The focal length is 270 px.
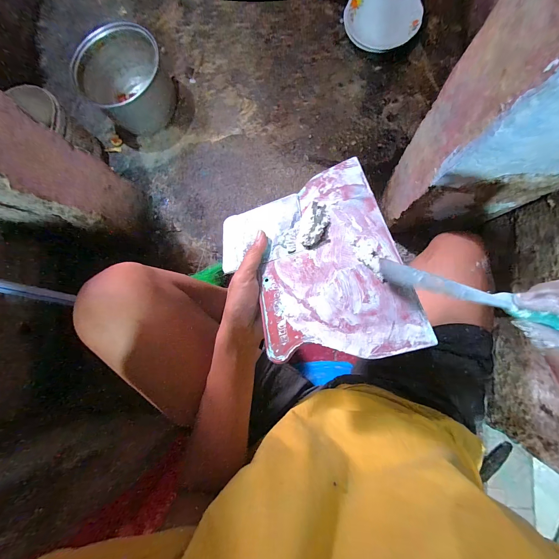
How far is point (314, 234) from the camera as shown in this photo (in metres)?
0.272

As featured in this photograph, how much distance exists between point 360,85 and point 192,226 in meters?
0.635

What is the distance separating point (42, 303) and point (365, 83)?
97.0 cm

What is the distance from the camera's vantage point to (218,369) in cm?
30.3

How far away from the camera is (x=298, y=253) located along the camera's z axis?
0.937 ft

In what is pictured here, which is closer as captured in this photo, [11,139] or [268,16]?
[11,139]

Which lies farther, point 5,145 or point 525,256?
point 525,256

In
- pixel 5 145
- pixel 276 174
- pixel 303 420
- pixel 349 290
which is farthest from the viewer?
pixel 276 174

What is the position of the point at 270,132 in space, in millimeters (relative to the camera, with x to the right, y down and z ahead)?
(-23, -420, 774)

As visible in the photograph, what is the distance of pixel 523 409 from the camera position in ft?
1.724

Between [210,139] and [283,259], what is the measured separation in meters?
0.674

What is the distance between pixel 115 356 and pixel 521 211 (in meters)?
0.652

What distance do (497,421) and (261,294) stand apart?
0.683 m

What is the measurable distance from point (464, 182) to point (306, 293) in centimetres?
31.0

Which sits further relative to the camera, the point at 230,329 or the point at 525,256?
the point at 525,256

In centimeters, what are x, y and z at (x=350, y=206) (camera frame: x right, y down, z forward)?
(7.4, -7.6, 27.8)

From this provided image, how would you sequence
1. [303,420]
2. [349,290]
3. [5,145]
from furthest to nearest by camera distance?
[5,145], [303,420], [349,290]

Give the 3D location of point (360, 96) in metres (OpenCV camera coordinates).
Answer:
(0.236, -0.528, 0.778)

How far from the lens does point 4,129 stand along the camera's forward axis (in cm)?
40.4

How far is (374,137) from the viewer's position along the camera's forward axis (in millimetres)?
756

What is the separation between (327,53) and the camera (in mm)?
801

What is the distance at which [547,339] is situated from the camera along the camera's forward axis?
0.207m

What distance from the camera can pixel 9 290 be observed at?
449mm
